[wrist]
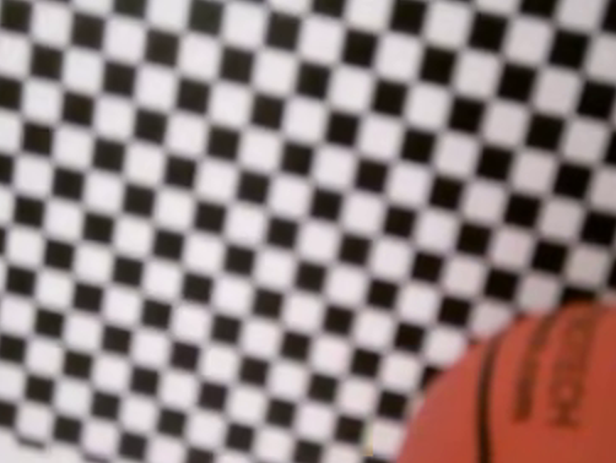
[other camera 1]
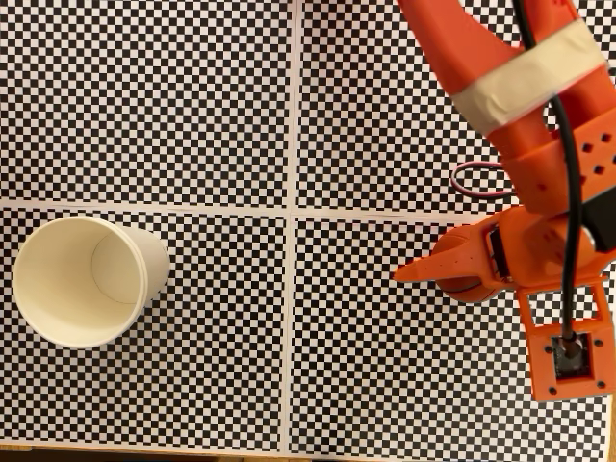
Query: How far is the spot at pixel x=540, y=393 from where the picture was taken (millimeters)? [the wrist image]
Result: The spot at pixel x=540, y=393 has a depth from the camera of 67 millimeters.
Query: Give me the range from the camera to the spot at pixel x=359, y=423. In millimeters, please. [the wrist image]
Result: The spot at pixel x=359, y=423 is at a depth of 109 millimeters.
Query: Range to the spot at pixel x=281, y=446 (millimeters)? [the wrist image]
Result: The camera sees the spot at pixel x=281, y=446 at a depth of 113 millimeters.
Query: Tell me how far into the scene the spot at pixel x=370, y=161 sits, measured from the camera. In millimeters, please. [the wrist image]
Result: The range from the camera to the spot at pixel x=370, y=161 is 98 millimeters.
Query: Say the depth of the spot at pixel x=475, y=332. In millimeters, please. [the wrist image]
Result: The photo places the spot at pixel x=475, y=332 at a depth of 102 millimeters.
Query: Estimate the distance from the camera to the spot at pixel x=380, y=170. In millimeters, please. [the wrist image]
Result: From the lens, the spot at pixel x=380, y=170 is about 98 millimeters away.
